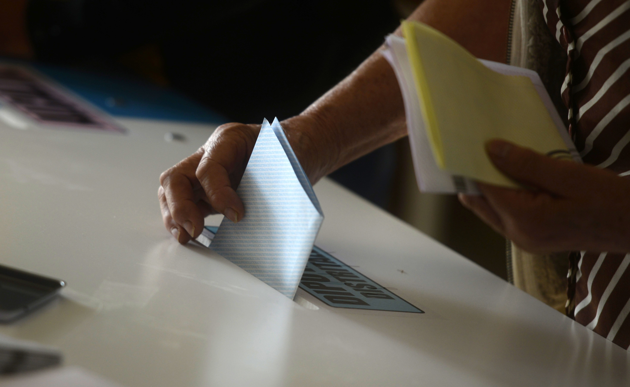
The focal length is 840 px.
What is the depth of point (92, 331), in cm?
51.4
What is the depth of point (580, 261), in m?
0.730
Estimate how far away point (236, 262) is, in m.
0.661
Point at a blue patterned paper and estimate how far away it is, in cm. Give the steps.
Location: (273, 215)
Endpoints: (270, 285), (276, 118)
Apparent size = √((276 − 270)² + (285 − 118)²) = 167 px
True size ≈ 12.5 cm
Depth = focal length × true size / apparent size = 840 × 12.5 / 167 = 62.9 cm
